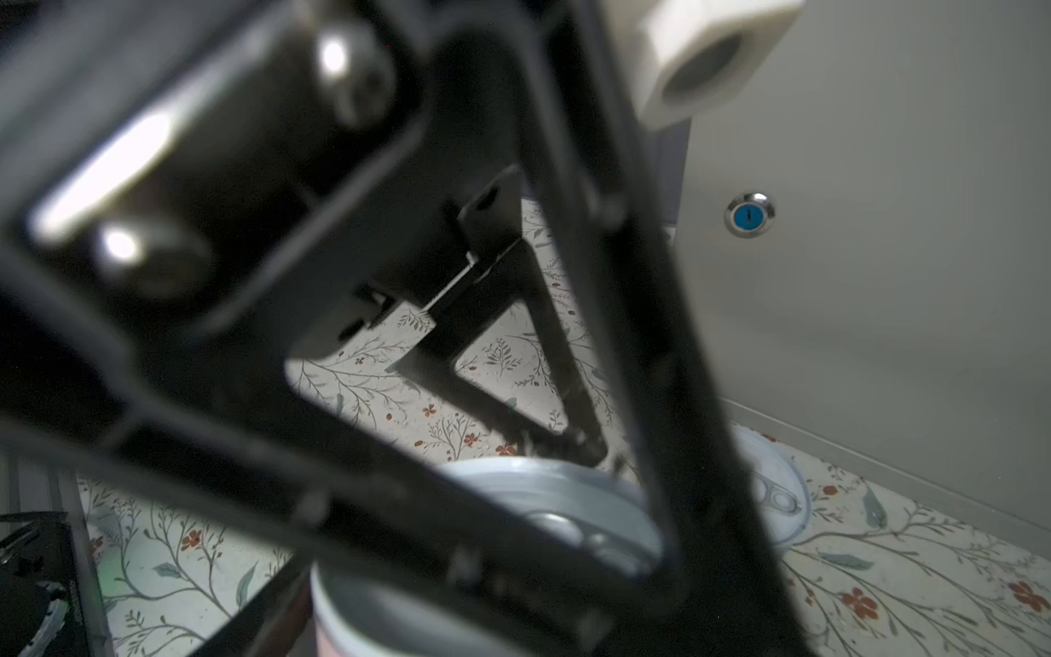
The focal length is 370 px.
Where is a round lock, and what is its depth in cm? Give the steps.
Location: (750, 211)
Endpoints: (745, 193), (753, 236)
Span in the image = √((753 - 745)² + (236 - 193)²) = 44 px
True span ≈ 2.6 cm
Distance from the camera = focal length · true span / span in the image = 370 · 2.6 / 44 = 21.9 cm
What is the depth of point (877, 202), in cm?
18.8
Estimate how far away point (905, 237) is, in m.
0.19
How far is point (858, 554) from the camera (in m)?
0.24
